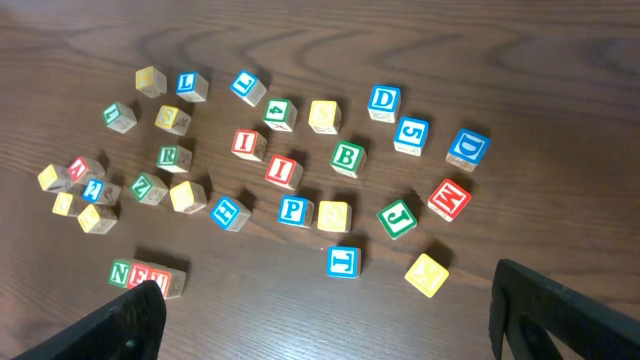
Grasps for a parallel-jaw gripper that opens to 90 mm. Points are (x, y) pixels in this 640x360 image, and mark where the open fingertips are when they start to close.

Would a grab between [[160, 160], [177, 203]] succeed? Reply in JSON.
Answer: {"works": false, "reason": "slips"}

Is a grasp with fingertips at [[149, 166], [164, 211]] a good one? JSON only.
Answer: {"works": true}

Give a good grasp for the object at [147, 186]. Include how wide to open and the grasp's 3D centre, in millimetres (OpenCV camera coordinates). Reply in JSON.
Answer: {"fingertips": [[152, 170], [157, 210]], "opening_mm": 60, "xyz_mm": [-224, 16, 446]}

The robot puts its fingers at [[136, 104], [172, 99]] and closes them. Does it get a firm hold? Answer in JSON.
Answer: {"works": false, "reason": "slips"}

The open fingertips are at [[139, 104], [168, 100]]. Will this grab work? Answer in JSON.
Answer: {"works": false, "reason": "slips"}

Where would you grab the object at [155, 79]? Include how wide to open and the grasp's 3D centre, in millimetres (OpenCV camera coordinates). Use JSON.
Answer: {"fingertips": [[155, 107], [157, 63]], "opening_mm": 77, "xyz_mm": [-245, -142, 491]}

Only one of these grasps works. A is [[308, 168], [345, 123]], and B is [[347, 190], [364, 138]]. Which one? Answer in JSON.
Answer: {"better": "B", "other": "misses"}

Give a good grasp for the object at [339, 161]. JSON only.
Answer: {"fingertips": [[329, 155], [372, 169]]}

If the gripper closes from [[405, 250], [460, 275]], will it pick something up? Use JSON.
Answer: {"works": true}

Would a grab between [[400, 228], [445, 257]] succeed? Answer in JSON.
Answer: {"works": false, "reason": "slips"}

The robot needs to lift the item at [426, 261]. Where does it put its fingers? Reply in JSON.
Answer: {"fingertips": [[404, 257], [448, 292]]}

